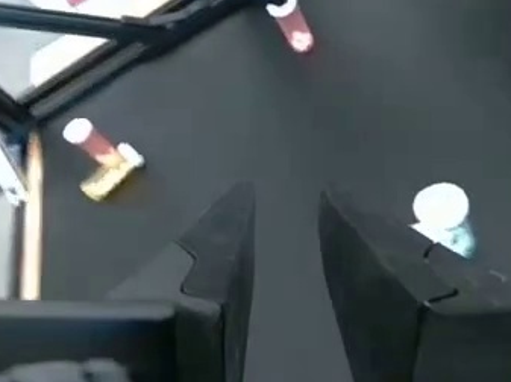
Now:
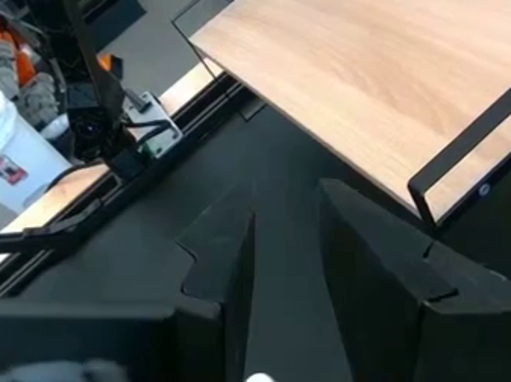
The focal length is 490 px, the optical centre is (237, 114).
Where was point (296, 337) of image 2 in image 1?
[460, 163]
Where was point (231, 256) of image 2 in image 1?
on the gripper
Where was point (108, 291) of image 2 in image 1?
[213, 93]
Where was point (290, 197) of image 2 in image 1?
[455, 16]
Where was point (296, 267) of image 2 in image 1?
[462, 91]
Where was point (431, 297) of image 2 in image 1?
on the gripper
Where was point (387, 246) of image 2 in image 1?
on the gripper
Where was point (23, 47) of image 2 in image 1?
out of view
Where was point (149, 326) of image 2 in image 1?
on the gripper
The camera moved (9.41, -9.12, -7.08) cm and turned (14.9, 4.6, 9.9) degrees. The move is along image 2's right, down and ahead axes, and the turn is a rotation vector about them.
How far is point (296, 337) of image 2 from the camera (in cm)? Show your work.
In image 1: (460, 163)
Lens distortion: small
Without the rotation = (460, 163) rotated by (-14.9, -4.6, -9.9) degrees = (440, 256)
Shift in x = 440 - 296 = 144 px
Pixels from centre = 440 - 237 = 203 px
Depth = (focal length × move right - pixels from centre × move ahead) / shift = (490 × 9.41 - 203 × (-7.08)) / 144 = (4610.9 - (-1437.24)) / 144 = 6048.14 / 144 = 42.0 cm
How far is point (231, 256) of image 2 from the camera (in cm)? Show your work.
In image 1: it moves with the camera, so can't triangulate
Estimated depth ≈ 6.8 cm
